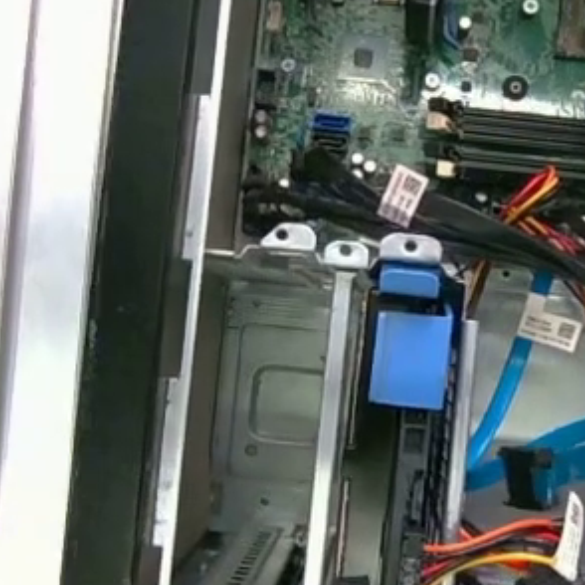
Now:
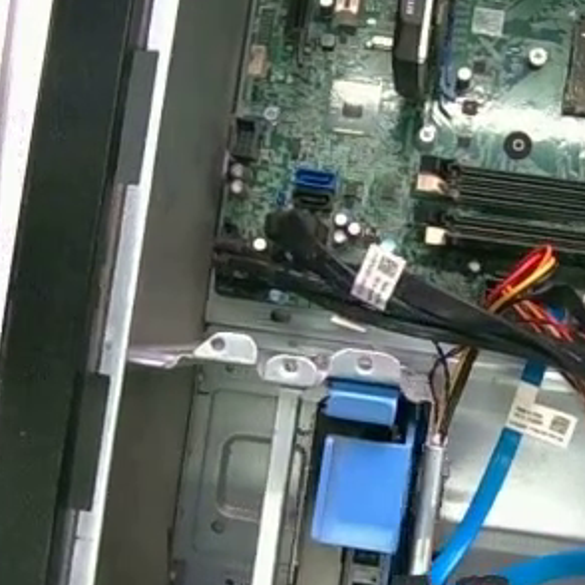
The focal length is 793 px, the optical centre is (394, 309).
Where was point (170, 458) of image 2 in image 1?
[208, 383]
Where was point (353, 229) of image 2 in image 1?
[368, 167]
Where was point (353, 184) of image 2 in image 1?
[366, 127]
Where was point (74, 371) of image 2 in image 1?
[162, 254]
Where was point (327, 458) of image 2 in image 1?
[380, 331]
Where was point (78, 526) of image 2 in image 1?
[169, 392]
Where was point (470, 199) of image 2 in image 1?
[474, 137]
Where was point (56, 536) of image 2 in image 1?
[151, 400]
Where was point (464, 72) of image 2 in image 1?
[465, 22]
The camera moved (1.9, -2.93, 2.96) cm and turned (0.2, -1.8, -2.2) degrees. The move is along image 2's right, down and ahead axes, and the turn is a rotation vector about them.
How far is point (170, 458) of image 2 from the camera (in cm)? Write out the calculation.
Match in image 1: (208, 383)
Lens distortion: small
Corrected for the turn = (208, 383) rotated by (-0.2, 1.8, 2.2) degrees = (231, 379)
Disparity in y = 379 - 458 = -79 px
Pixels from centre = 379 - 309 = 70 px
Depth = (focal length * move down - pixels from centre * move ahead) / disparity = (793 * (-2.93) - 70 * 2.96) / (-79) = (-2323.49 - 207.2) / (-79) = -2530.69 / (-79) = 32.0 cm
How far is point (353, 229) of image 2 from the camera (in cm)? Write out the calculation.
Match in image 1: (368, 167)
Lens distortion: small
Corrected for the turn = (368, 167) rotated by (-0.2, 1.8, 2.2) degrees = (398, 170)
Disparity in y = 170 - 229 = -59 px
Pixels from centre = 170 - 309 = -139 px
Depth = (focal length * move down - pixels from centre * move ahead) / disparity = (793 * (-2.93) - (-139) * 2.96) / (-59) = (-2323.49 - (-411.44)) / (-59) = -1912.05 / (-59) = 32.4 cm
